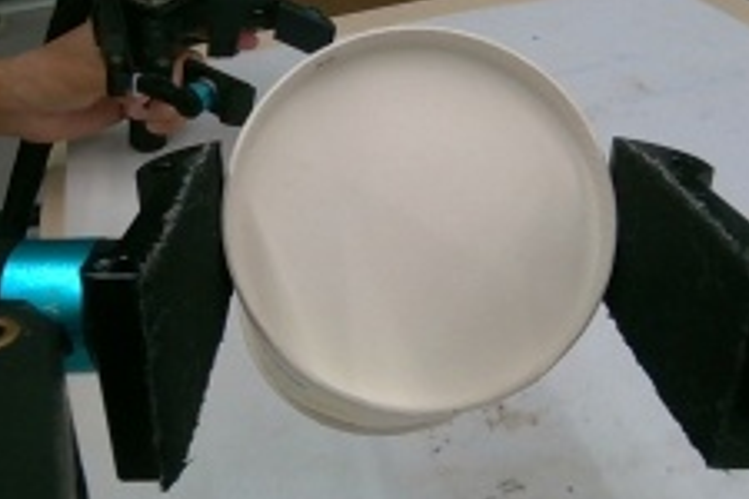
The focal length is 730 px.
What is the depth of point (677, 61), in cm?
50.8
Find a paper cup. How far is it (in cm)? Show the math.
Location: (421, 201)
Edge pixels: (376, 31), (462, 410)
Apparent span = √((462 - 376)² + (410 - 31)²) = 389 px
Actual span ≈ 5.3 cm
Distance from the camera = focal length × actual span / apparent span = 730 × 5.3 / 389 = 9.9 cm
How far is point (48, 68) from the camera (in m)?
0.405
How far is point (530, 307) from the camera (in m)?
0.098
